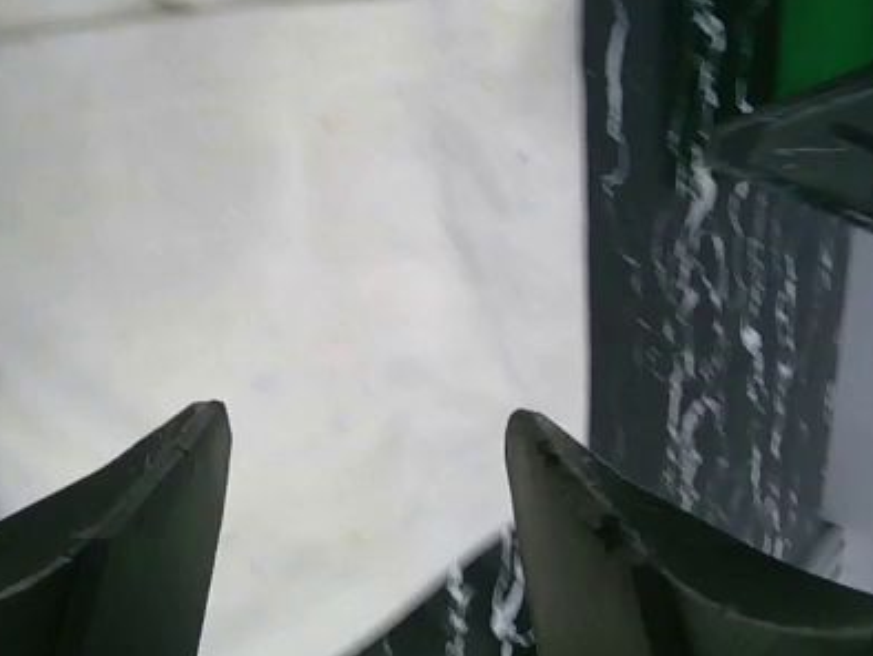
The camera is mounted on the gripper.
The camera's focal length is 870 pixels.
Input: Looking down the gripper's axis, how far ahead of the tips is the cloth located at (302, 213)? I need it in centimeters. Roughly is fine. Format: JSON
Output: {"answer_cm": 11}
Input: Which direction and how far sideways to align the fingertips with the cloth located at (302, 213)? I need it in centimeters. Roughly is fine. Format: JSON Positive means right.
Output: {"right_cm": -2}
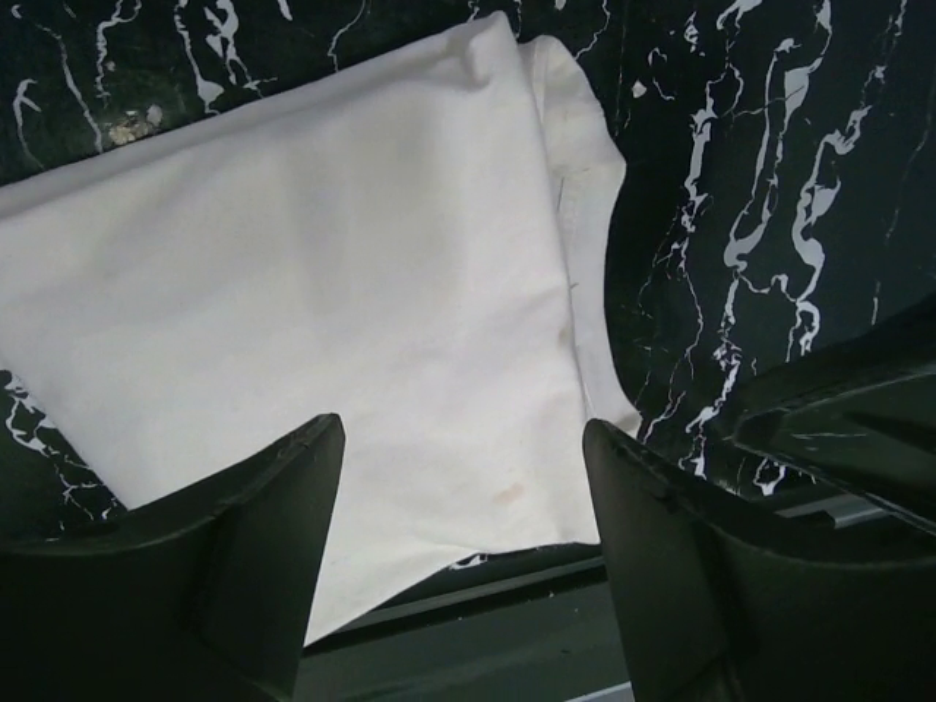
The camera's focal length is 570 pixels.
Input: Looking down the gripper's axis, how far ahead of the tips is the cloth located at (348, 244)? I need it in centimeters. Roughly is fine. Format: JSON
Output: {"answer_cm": 9}
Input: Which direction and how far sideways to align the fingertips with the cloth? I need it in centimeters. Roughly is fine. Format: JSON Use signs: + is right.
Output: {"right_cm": -4}
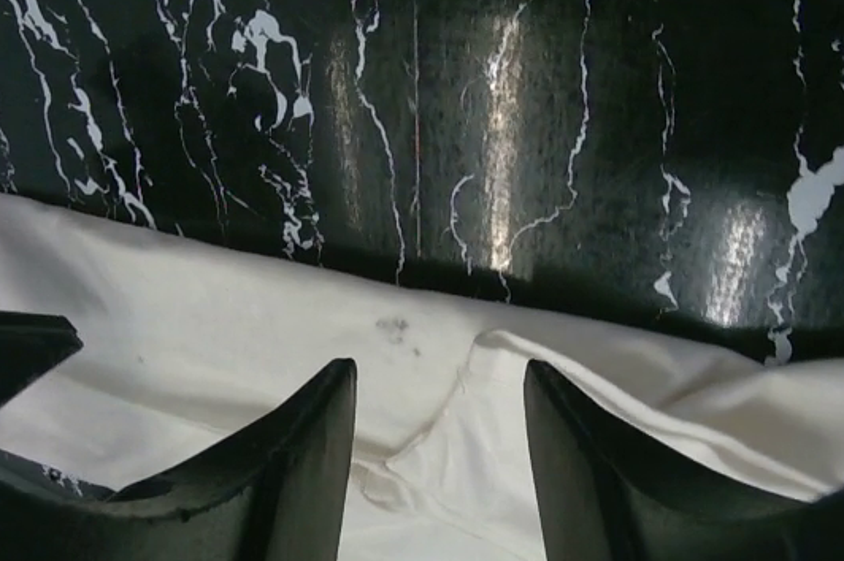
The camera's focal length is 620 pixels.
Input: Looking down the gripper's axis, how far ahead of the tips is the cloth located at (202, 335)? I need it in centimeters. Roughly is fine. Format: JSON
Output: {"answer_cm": 11}
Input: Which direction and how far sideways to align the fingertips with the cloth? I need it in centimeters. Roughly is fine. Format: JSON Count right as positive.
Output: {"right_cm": -13}
